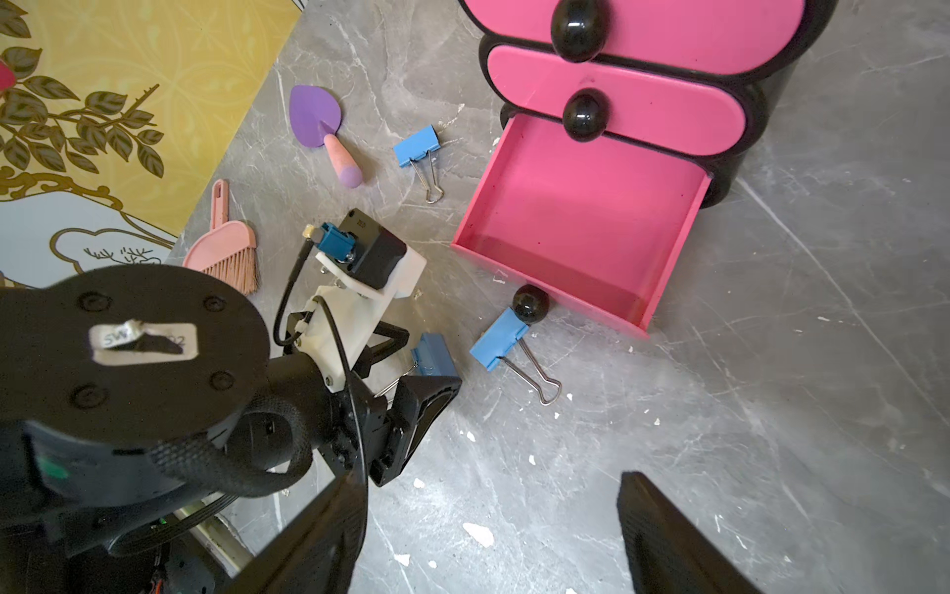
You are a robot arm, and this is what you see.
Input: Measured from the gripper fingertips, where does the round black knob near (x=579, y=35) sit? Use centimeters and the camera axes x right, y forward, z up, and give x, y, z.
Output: (4.6, 7.1, 17.3)
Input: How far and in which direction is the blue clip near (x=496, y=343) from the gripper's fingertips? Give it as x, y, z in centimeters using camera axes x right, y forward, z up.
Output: (1.0, 19.6, 1.4)
